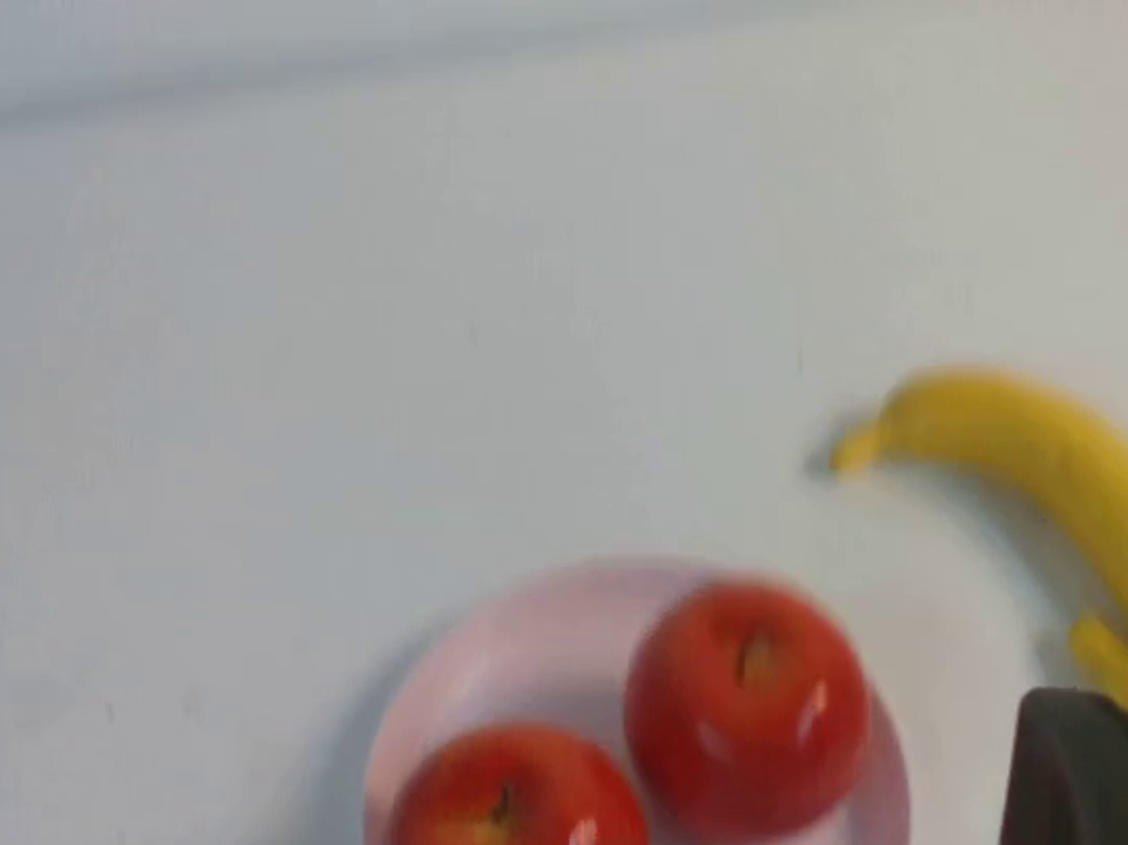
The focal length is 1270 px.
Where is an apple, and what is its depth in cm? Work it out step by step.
Location: (746, 710)
Edge pixels: (680, 603), (812, 822)
Size in pixels = √((812 − 680)² + (822 − 603)²) = 256 px
Actual size ≈ 7.9 cm
Distance = focal length × actual size / size in pixels = 1270 × 7.9 / 256 = 39.2 cm
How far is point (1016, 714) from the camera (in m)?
0.46
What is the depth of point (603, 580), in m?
0.49
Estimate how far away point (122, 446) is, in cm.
55.5
